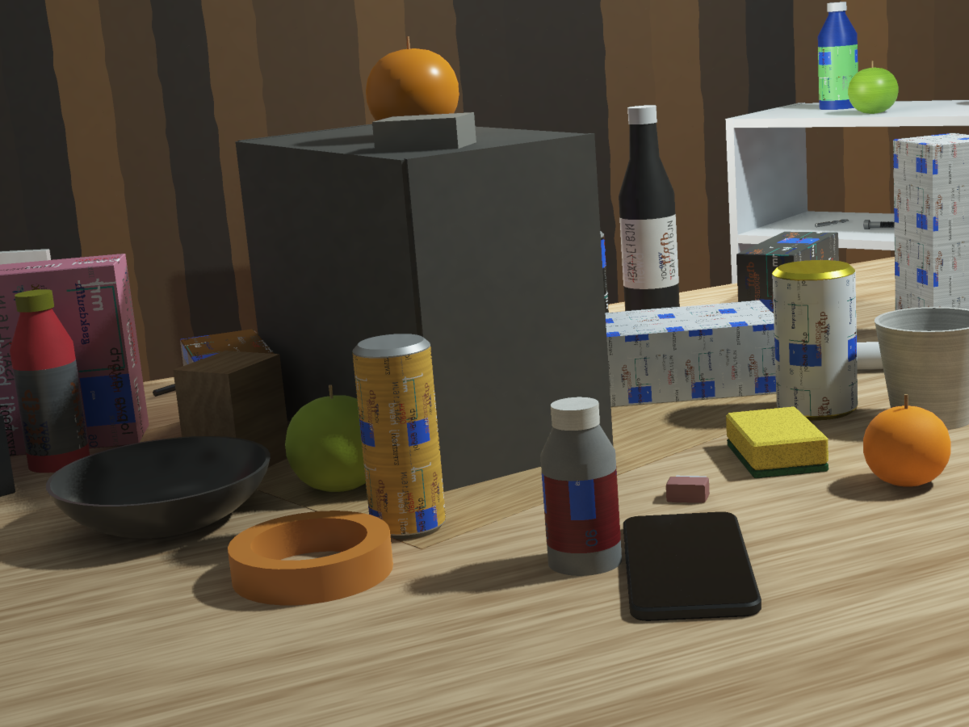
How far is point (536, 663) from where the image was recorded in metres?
0.809

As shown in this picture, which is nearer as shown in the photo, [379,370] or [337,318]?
[379,370]

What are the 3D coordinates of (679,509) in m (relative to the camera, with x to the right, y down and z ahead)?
(0.136, 0.102, 1.029)

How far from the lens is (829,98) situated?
7.783ft

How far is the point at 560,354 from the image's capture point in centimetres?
113.5

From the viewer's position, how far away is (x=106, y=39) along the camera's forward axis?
3.856 metres

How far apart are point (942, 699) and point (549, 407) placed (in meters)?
0.462

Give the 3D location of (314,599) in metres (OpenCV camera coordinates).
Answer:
(-0.105, 0.146, 0.915)

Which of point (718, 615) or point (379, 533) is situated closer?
point (718, 615)

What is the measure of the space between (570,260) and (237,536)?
0.335 metres

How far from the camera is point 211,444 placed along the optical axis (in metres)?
1.151

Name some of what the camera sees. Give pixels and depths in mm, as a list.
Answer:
- block (234,399): 1157 mm

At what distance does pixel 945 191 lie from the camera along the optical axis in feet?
4.445

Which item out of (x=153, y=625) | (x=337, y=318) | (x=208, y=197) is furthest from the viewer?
(x=208, y=197)

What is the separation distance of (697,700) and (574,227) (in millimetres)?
463

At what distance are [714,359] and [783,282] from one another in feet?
0.392

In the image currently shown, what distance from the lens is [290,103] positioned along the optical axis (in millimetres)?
3942

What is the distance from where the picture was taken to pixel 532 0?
3946 millimetres
